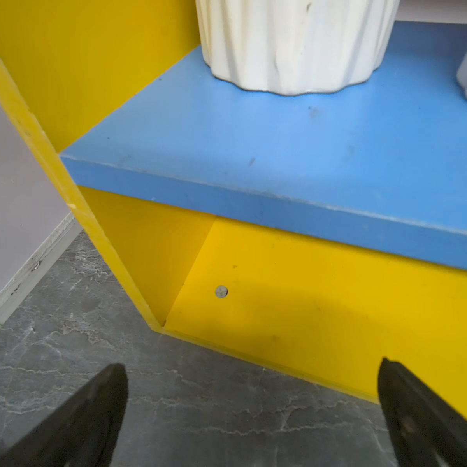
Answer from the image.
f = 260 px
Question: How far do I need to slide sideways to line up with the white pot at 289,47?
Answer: Roughly 0.7 in right.

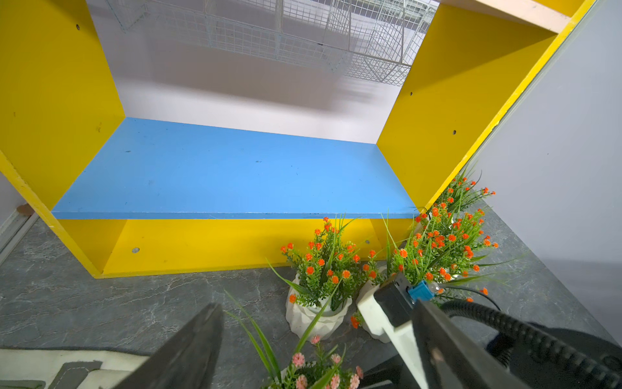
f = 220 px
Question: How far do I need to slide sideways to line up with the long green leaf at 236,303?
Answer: Roughly 4.7 in left.

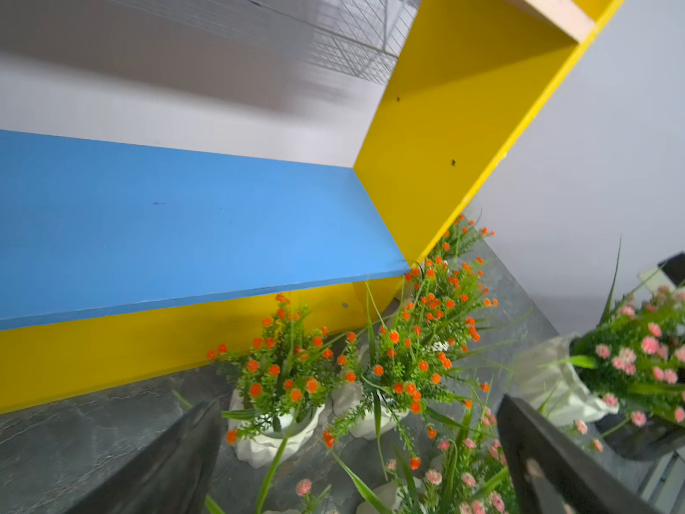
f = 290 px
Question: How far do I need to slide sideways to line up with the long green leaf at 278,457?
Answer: Roughly 2.0 in left.

